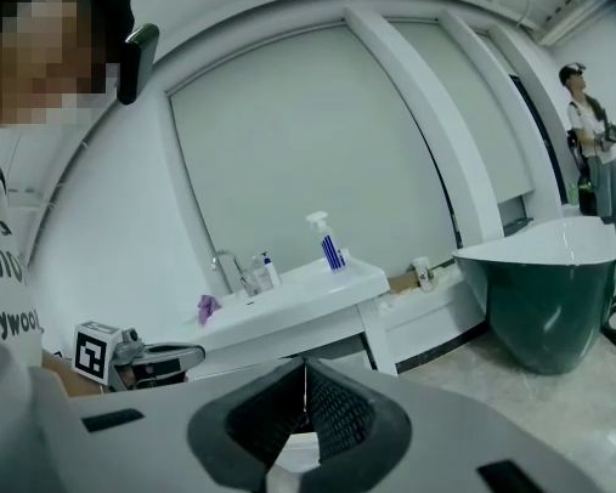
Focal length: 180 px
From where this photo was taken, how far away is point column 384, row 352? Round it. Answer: about 17 inches
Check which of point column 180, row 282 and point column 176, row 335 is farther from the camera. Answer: point column 180, row 282
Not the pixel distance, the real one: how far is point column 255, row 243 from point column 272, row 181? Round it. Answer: about 15 inches
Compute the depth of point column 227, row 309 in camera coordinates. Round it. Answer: about 33 inches
